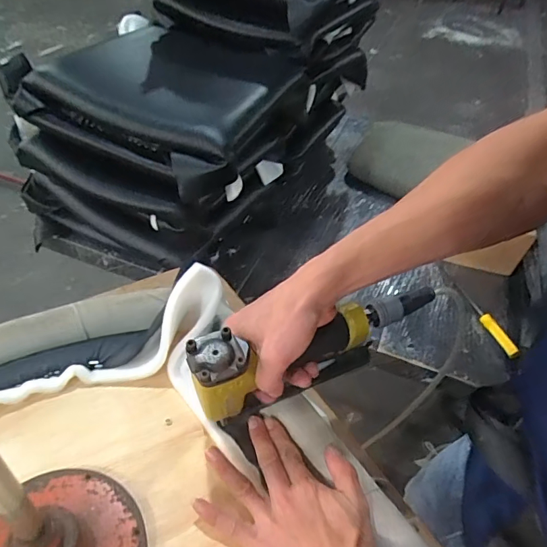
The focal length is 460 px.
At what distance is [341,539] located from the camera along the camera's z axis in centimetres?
36.5

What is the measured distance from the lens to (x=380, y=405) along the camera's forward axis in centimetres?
175.0

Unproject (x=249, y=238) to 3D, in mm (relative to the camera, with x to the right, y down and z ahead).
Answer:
(-67, -89, 1207)

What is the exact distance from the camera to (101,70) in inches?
41.57

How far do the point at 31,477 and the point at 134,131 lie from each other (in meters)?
0.653

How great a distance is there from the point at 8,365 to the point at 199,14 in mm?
1096

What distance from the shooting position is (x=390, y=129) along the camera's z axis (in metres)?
1.646

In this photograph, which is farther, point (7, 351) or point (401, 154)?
point (401, 154)

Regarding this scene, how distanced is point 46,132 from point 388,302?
0.833 metres

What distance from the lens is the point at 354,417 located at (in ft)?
5.710

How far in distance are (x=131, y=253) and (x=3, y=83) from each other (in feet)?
1.447

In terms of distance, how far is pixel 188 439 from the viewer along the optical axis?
0.456 meters

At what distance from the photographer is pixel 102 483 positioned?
398 mm

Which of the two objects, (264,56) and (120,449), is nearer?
(120,449)

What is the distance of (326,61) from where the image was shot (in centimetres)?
114.1

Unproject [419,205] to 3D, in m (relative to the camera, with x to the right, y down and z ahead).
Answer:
(0.117, -0.054, 0.385)

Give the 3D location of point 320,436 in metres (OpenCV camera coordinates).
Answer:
(0.046, 0.162, 0.446)

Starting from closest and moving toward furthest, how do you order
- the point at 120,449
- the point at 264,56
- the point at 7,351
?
the point at 120,449 < the point at 7,351 < the point at 264,56

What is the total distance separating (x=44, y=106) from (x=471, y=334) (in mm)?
1052

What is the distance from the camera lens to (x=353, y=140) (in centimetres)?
160.9

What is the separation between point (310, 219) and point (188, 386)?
2.974ft

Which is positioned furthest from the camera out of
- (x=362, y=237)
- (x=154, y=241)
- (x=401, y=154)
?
(x=401, y=154)

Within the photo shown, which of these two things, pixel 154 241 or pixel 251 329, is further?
pixel 154 241
